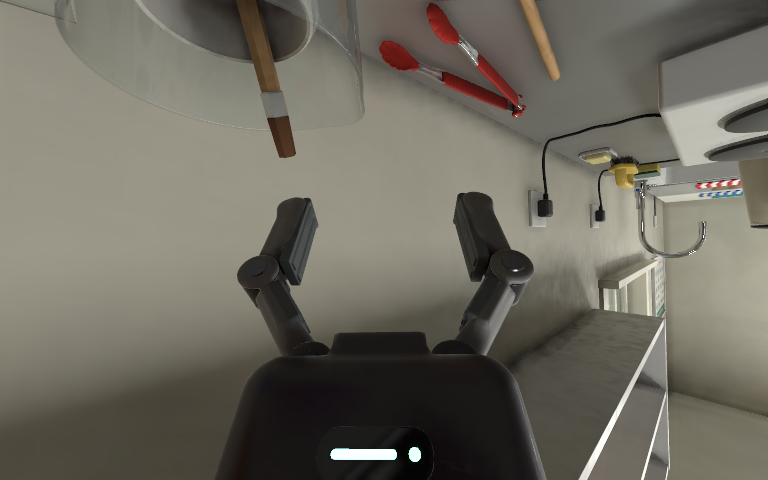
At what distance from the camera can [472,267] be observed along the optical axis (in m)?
0.10

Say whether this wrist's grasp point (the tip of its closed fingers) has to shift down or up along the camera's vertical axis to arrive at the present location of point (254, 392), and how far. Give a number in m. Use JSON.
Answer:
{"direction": "down", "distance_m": 0.040}

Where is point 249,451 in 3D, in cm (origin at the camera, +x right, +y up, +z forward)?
(-2.3, -3.6, 4.8)

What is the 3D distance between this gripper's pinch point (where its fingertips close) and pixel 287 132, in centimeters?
11.1

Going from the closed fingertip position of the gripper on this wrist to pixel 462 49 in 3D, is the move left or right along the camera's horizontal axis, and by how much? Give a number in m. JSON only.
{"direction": "right", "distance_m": 0.084}

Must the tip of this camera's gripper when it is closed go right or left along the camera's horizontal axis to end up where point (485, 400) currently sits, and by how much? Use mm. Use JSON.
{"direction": "right", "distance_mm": 18}

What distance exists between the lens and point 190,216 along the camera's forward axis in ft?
0.76

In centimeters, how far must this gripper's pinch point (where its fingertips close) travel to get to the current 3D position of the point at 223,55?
14.8

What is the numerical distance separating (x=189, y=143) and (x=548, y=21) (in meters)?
0.37

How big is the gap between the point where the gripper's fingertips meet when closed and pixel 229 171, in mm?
194

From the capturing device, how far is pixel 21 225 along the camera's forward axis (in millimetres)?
174

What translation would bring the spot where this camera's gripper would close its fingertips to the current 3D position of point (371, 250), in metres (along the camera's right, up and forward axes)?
(-0.016, -0.023, 0.233)

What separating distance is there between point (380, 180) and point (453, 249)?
0.18m

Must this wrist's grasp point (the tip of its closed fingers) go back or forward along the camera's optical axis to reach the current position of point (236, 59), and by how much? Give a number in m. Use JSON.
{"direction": "forward", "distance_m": 0.056}

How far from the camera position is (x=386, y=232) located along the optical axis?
1.213 ft

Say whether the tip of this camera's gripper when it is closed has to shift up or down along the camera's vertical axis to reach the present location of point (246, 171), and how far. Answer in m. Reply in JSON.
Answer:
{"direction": "up", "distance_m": 0.052}

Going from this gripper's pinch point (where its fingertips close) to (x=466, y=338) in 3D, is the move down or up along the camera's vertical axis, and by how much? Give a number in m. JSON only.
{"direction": "down", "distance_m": 0.037}

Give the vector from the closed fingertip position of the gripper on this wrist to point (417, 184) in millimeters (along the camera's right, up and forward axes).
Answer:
(48, 69, 291)

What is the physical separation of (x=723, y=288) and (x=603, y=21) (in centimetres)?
322.6

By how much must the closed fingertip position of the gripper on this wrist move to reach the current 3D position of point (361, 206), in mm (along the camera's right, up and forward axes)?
(-27, 30, 224)
